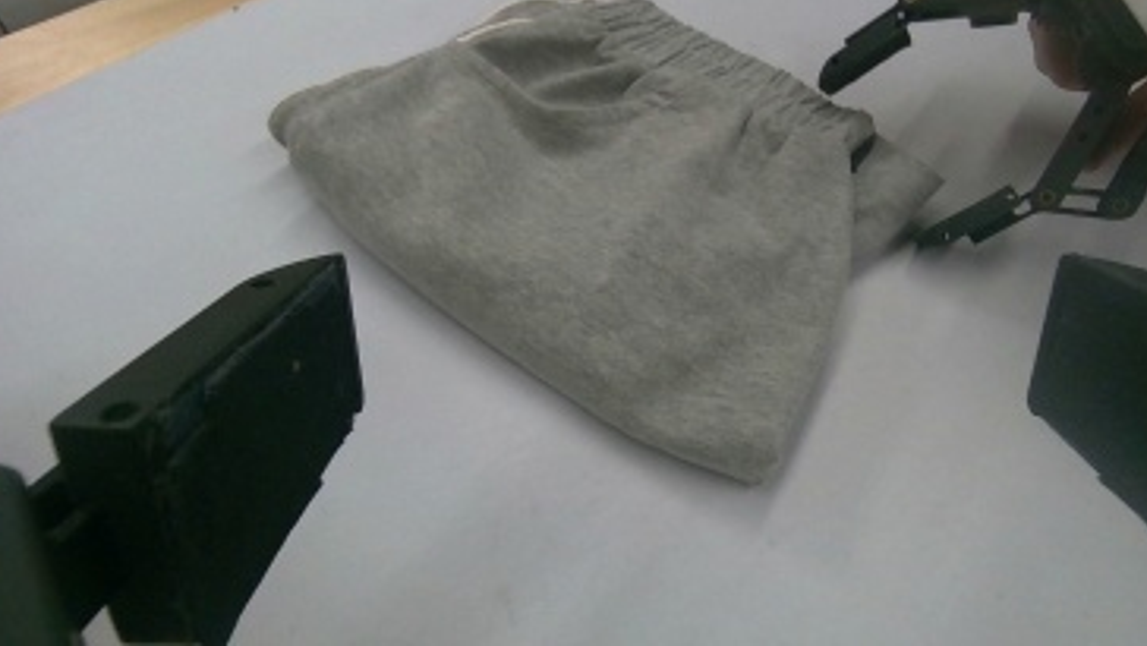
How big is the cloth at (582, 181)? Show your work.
Actual size ≈ 20.3 cm
Edge pixels: (381, 69), (834, 323)
Size in pixels = √((834 - 381)² + (323 - 69)²) = 519 px
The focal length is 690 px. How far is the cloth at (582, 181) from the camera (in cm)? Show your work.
Depth = focal length · actual size / size in pixels = 690 · 20.3 / 519 = 27.0 cm
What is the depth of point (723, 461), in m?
0.209
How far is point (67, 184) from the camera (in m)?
0.281
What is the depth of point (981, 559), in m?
0.203
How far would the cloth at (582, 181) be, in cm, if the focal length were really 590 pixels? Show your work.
Depth = focal length · actual size / size in pixels = 590 · 20.3 / 519 = 23.1 cm
